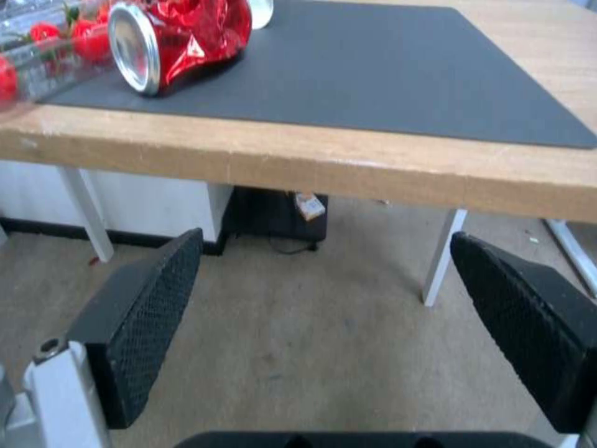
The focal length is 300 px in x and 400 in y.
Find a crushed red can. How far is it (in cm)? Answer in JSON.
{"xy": [165, 38], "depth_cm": 22.6}
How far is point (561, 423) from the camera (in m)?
0.073
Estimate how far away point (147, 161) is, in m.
0.207
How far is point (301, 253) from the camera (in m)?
1.185
